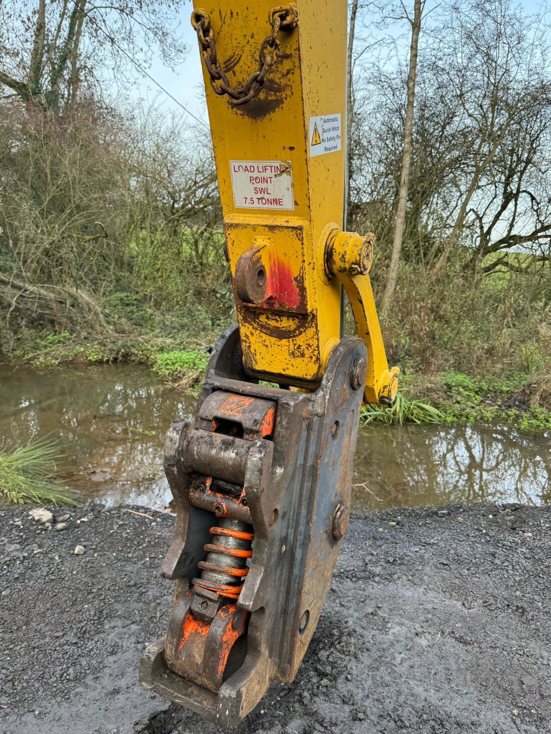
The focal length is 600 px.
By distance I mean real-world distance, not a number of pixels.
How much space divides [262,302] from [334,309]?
0.33 metres

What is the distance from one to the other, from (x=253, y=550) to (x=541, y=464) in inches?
180

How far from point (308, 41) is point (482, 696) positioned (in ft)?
9.35

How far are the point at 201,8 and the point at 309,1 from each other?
36cm

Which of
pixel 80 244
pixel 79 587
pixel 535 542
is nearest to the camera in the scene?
pixel 79 587

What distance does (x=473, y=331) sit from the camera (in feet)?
26.3

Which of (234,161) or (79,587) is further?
(79,587)

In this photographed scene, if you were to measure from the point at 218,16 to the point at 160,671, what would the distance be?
2.29 meters

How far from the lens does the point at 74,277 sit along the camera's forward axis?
891 centimetres

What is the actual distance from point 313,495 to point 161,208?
28.1 ft

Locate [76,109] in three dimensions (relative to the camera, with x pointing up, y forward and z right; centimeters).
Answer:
(423, 983, -327)

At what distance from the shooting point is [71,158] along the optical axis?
346 inches

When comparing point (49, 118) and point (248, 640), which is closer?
point (248, 640)

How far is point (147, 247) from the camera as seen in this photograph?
9.87 meters

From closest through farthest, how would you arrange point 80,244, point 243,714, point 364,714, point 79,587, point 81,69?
point 243,714, point 364,714, point 79,587, point 80,244, point 81,69

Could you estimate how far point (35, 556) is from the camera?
12.2ft

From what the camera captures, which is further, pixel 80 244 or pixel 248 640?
pixel 80 244

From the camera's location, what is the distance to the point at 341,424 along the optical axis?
241 cm

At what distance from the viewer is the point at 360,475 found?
5.44 metres

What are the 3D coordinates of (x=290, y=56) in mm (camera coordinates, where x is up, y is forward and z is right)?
(994, 1933, 47)

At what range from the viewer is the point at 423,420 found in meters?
6.58

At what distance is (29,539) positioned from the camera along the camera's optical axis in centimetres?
389

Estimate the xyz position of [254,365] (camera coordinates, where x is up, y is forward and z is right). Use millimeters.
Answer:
(4, 2474, -88)
